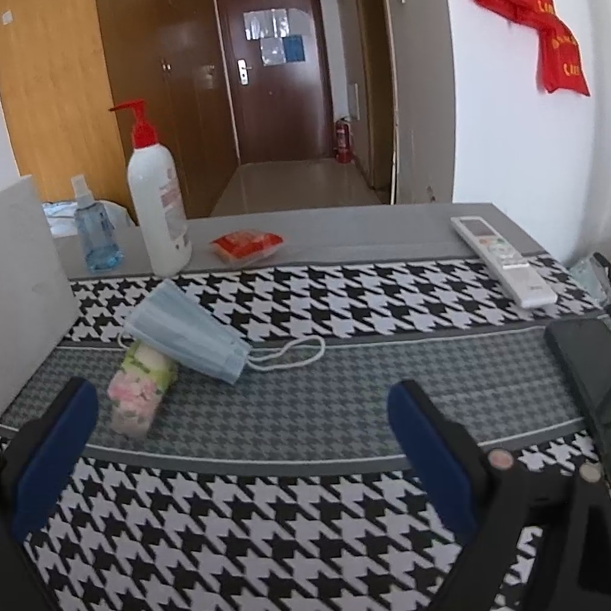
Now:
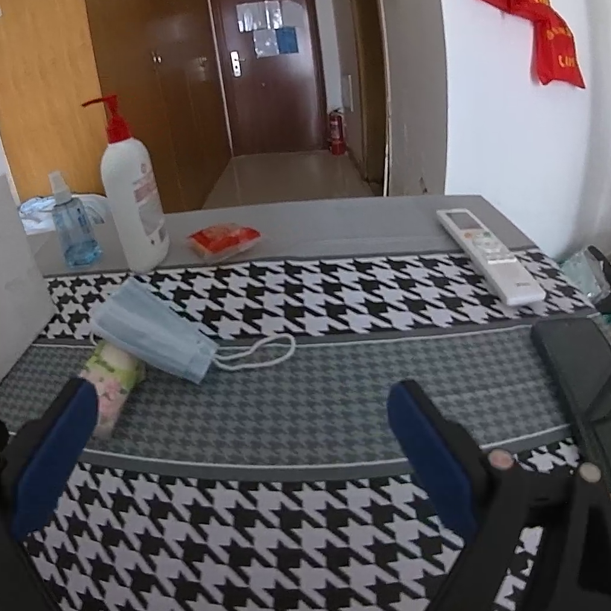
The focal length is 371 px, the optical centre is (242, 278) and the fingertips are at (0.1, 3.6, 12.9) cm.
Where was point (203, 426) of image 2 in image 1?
[239, 425]
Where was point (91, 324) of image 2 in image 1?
[125, 326]
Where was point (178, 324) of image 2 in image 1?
[213, 326]
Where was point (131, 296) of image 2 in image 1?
[167, 298]
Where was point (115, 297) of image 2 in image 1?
[151, 298]
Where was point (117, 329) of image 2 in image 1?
[154, 331]
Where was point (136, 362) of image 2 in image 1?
[170, 363]
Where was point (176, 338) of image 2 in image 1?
[211, 340]
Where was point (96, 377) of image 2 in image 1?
[132, 378]
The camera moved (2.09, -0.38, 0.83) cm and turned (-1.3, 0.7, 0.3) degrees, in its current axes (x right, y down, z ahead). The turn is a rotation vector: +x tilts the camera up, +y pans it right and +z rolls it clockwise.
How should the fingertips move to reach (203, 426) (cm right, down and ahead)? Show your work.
In image 1: (239, 425)
Lens distortion: too large to triangulate
Estimated depth ≈ 22.6 cm
Right of the camera ≈ -2.5 cm
Down from the camera ≈ 9.6 cm
From the fingertips = (right, down, depth) - fingertips = (-2.5, 9.6, 22.6) - (0.1, 3.6, 12.9) = (-2.6, 6.0, 9.7) cm
Would the fingertips close on that exact spot? no
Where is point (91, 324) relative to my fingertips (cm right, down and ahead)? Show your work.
In image 1: (125, 326)
Lens distortion: too large to triangulate
Estimated depth ≈ 24.6 cm
Right of the camera ≈ -10.7 cm
Down from the camera ≈ 3.2 cm
From the fingertips = (right, down, depth) - fingertips = (-10.7, 3.2, 24.6) - (0.1, 3.6, 12.9) = (-10.8, -0.4, 11.7) cm
Would the fingertips close on that exact spot? no
